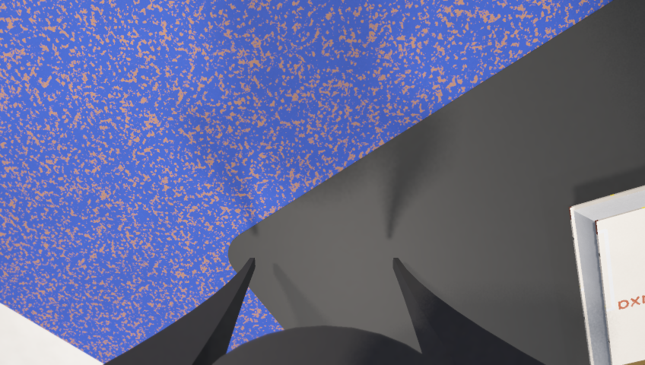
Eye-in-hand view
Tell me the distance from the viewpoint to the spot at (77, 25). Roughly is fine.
14 centimeters

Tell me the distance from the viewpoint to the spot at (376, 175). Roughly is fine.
16 centimeters

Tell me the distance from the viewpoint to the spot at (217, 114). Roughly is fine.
15 centimeters

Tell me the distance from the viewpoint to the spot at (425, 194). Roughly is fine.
16 centimeters

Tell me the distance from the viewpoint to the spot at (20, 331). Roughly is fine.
100 centimeters

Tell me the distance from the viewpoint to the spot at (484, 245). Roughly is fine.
17 centimeters

